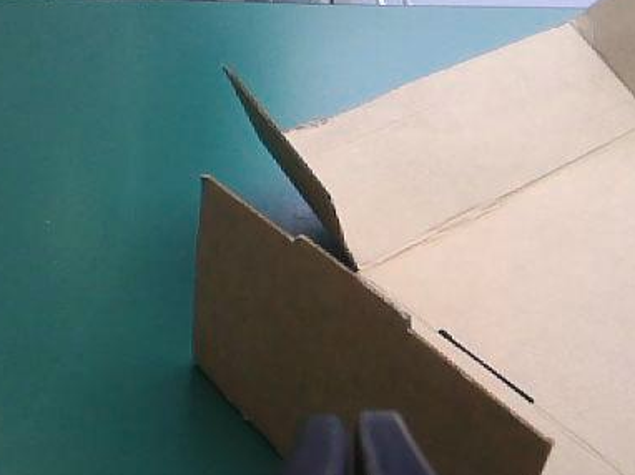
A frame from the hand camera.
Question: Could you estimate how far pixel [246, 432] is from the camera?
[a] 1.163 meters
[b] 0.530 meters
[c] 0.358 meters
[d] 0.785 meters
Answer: c

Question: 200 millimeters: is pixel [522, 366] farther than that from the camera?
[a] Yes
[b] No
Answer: a

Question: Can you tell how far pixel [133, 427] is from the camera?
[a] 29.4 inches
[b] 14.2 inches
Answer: b

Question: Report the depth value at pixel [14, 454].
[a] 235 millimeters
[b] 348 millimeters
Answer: b

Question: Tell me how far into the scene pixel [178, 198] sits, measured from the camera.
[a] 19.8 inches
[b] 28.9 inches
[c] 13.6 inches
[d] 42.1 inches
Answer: a

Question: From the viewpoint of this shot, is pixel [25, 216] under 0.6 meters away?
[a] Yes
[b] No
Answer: a

